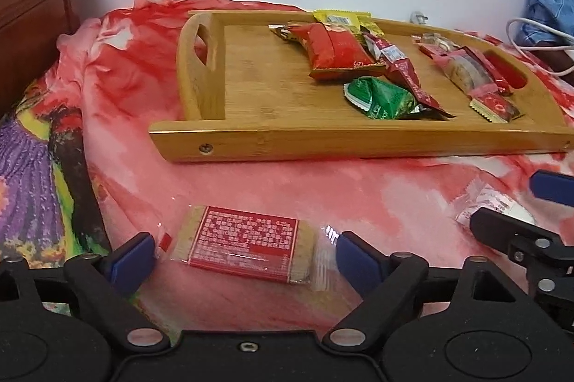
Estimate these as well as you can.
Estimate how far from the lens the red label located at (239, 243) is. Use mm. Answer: The red label located at (239, 243) sits about 160mm away.
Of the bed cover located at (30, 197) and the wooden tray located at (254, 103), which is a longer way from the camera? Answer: The wooden tray is more distant.
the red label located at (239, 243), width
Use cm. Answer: My estimate is 4.8cm.
